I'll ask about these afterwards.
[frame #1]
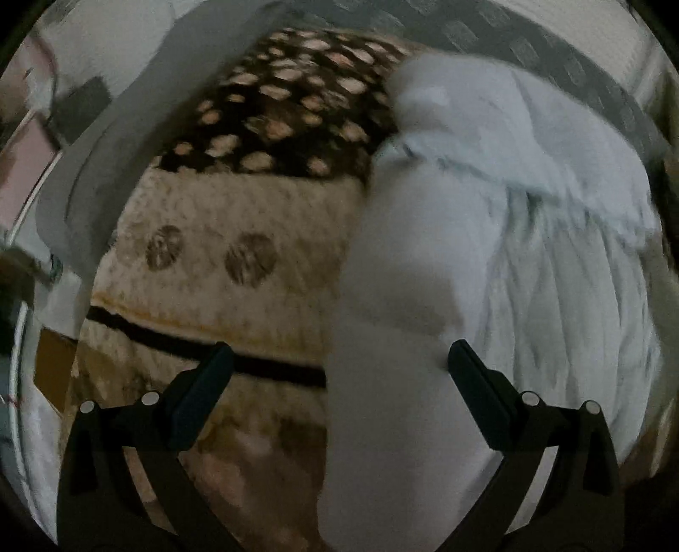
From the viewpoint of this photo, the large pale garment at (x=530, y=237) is 21.4 cm away.
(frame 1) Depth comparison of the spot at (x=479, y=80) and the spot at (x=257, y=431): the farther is the spot at (x=479, y=80).
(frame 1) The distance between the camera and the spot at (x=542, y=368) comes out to 17.3 cm.
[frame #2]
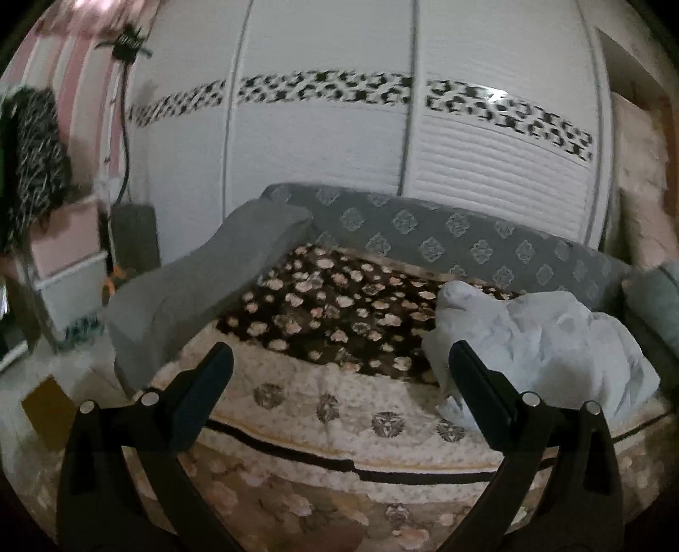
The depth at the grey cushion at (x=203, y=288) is 53.2 cm.
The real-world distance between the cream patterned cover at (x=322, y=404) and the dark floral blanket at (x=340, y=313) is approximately 25.5 cm.
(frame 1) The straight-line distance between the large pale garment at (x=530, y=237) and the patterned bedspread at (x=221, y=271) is 29.7 cm.
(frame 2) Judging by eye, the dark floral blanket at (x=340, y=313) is 59.3 cm from the camera.
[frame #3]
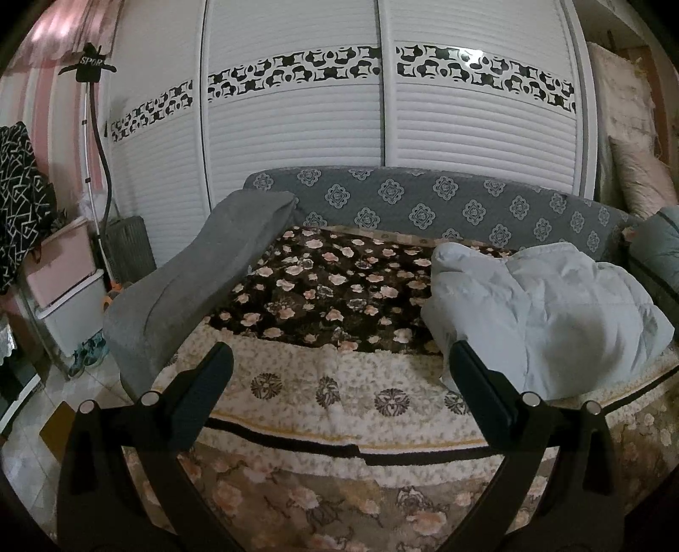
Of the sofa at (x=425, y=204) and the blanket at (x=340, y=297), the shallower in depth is the blanket.
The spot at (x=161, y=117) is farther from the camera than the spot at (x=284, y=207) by 22.6 cm.
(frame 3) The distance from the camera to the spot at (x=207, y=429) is 27.7 cm.
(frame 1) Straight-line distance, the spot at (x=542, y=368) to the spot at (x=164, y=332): 33.0 cm.
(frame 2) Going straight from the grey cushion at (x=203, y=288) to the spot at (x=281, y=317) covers 19.4 cm.
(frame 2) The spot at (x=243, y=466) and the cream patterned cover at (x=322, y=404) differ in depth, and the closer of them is the spot at (x=243, y=466).
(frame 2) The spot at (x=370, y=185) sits 107.0 cm from the camera.
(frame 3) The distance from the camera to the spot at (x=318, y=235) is 76.5 cm.
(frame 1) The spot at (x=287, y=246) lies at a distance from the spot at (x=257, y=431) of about 15.1 cm.
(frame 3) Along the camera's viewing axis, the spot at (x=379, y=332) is 46.1 cm out.
